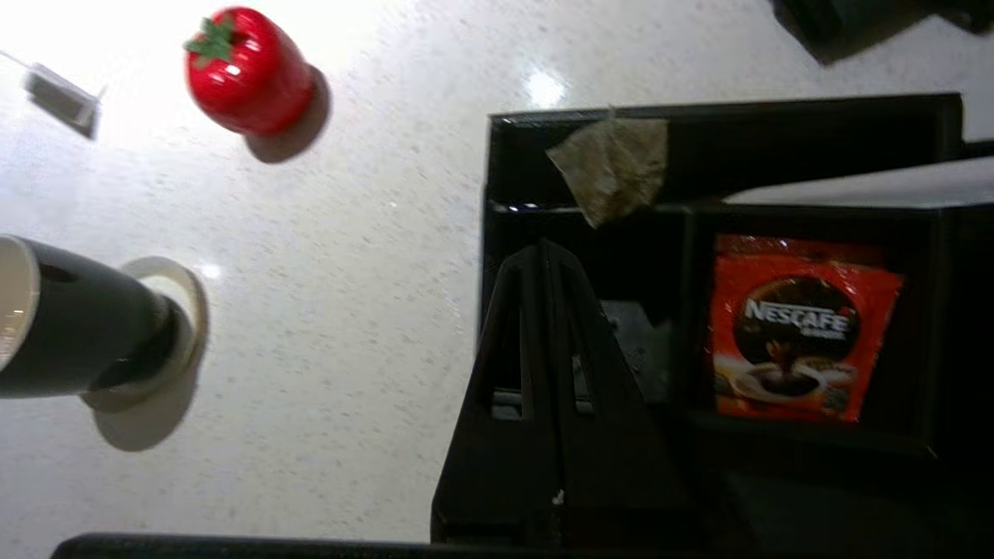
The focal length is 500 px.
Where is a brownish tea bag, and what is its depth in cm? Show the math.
Pixel: (613, 167)
Opposite edges: (571, 193), (667, 135)
Span in the image = sqrt((667 - 571)**2 + (193 - 135)**2) = 112 px
Real span ~ 4.0 cm
Depth = focal length * real span / span in the image = 500 * 4.0 / 112 = 17.9 cm
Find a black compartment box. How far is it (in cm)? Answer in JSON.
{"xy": [698, 117], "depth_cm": 18.3}
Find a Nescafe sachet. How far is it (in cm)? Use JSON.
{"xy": [800, 326], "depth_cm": 19.8}
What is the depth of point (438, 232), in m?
0.300
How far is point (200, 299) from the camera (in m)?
0.346
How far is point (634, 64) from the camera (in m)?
0.294
